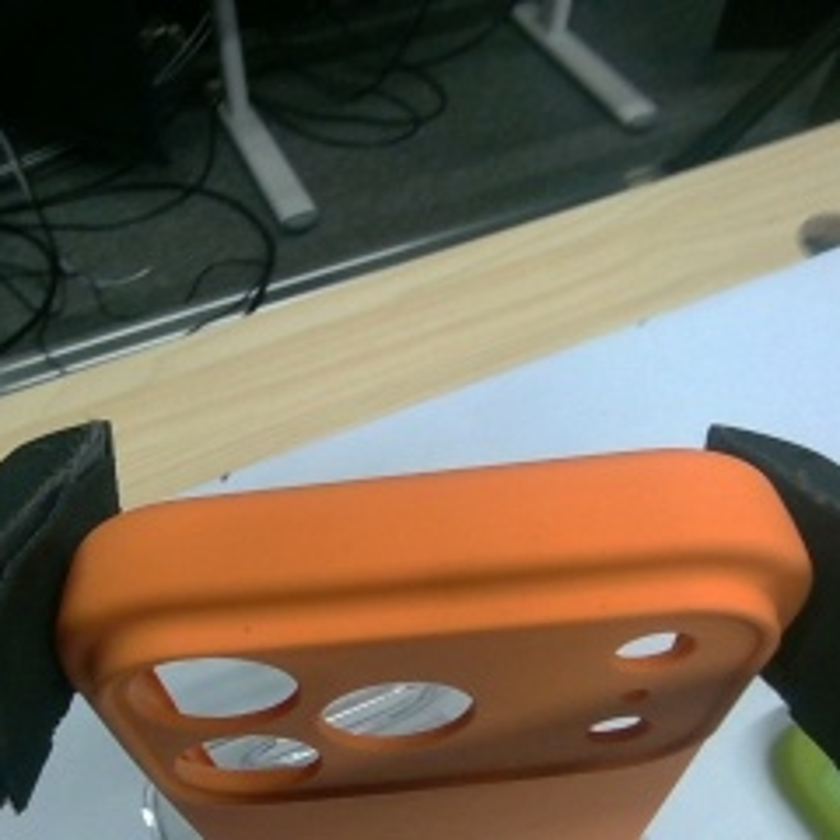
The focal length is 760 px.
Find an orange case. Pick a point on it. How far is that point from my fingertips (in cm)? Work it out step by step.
Where the fingertips would meet: at (404, 470), depth ≈ 11.4 cm
Orange case: at (579, 586), depth ≈ 6.9 cm
Forward = object depth - fingertip depth = 6.9 - 11.4 = -4.5 cm
Right of the fingertips ≈ 1.2 cm
Down from the fingertips ≈ 0.8 cm
Total distance = sqrt(forward^2 + right^2 + down^2) = sqrt((-4.5)^2 + 1.2^2 + 0.8^2) = 4.7 cm
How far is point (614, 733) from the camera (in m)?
0.092
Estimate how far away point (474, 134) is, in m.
1.555
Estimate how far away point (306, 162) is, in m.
1.524
